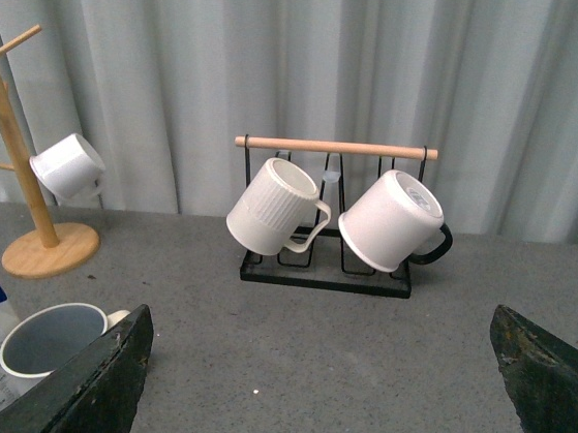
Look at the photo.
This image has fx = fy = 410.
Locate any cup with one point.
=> (53,340)
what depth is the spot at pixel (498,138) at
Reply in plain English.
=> That's 60.0 centimetres.
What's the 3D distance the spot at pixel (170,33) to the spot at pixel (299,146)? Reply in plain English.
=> Roughly 25.0 centimetres in a straight line.
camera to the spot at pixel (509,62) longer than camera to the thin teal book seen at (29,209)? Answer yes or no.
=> I can't see the thin teal book here.
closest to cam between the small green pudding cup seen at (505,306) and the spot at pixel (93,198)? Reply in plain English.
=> I can't see the small green pudding cup here.
